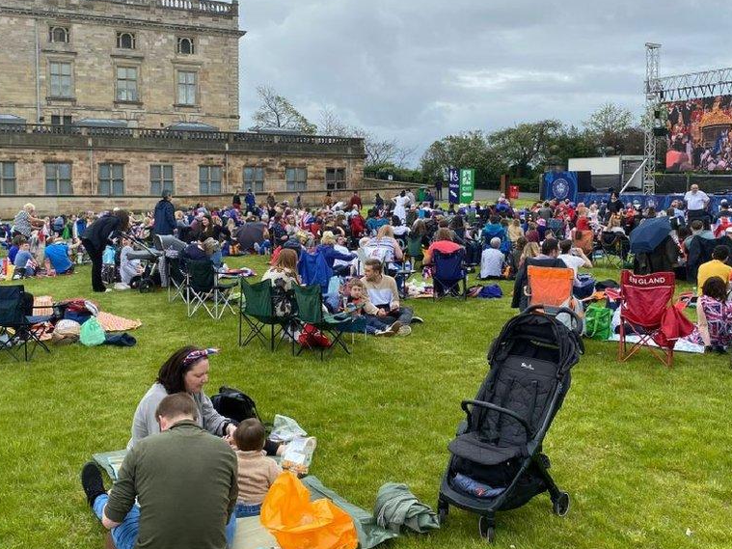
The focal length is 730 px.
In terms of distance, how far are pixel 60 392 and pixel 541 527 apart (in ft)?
18.3

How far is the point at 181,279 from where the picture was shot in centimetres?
1425

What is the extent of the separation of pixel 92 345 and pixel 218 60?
3814 centimetres

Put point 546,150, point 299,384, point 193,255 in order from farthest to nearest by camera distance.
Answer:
point 546,150, point 193,255, point 299,384

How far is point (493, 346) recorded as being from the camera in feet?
18.2

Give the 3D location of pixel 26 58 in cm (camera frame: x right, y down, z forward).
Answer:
(-1936, -1232, 4065)

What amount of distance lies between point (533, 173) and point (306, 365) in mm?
49606

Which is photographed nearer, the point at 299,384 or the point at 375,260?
the point at 299,384

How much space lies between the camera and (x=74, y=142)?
117 feet

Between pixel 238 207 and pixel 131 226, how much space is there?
835 cm

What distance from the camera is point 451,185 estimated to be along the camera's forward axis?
27.4m

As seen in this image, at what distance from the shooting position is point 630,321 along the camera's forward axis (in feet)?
30.4

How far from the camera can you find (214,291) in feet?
41.2

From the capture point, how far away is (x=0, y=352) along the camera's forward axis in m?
9.96

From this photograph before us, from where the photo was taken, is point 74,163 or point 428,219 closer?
point 428,219

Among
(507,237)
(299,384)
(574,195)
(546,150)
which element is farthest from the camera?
(546,150)

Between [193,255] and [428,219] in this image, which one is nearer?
[193,255]

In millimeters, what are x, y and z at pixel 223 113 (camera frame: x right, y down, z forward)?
(-9067, -10226, 45802)

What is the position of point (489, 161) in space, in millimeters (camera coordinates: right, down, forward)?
(9473, -8684, 56407)

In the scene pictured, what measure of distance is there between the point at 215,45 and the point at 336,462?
1691 inches

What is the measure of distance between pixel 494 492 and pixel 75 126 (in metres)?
36.3

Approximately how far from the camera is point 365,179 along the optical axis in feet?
146

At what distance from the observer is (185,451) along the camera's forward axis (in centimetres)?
386
